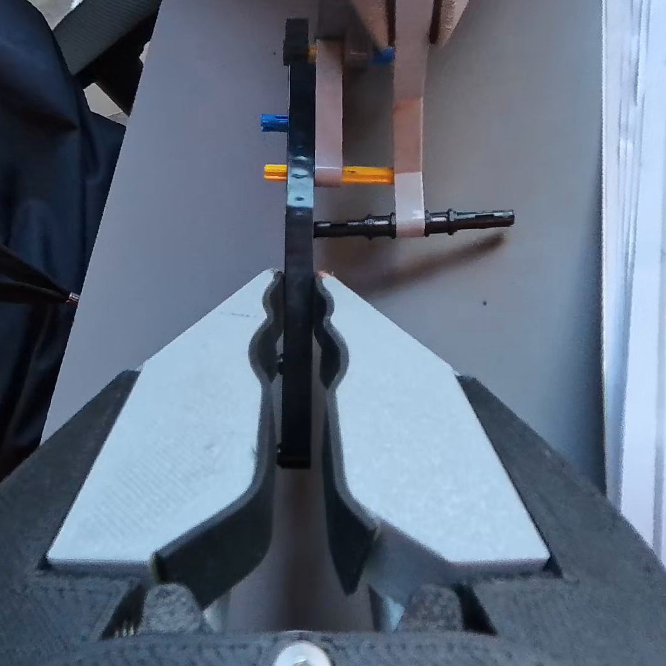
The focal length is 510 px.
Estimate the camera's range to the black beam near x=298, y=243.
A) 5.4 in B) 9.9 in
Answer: A
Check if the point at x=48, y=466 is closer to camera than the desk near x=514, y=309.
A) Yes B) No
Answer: A
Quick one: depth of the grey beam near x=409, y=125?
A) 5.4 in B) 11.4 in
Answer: A
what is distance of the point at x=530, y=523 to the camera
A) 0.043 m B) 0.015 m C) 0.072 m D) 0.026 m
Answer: C
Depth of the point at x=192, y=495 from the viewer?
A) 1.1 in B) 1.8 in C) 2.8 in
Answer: C
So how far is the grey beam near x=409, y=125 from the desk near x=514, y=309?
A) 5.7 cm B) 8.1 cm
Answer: A
